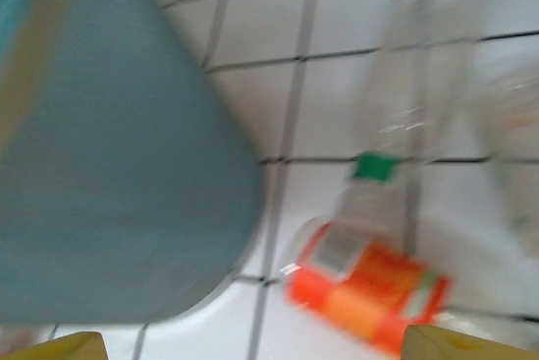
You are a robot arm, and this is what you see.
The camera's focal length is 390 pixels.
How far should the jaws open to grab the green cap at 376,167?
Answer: 17 mm
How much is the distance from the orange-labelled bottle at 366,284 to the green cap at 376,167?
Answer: 78 mm
